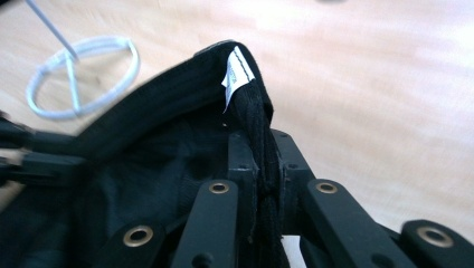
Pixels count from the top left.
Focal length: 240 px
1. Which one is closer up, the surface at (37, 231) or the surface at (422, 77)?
The surface at (37, 231)
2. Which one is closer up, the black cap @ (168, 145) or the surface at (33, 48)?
The black cap @ (168, 145)
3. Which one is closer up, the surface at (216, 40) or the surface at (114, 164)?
The surface at (114, 164)
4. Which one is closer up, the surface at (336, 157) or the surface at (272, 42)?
The surface at (336, 157)
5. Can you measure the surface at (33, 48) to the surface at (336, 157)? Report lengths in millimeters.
439 mm
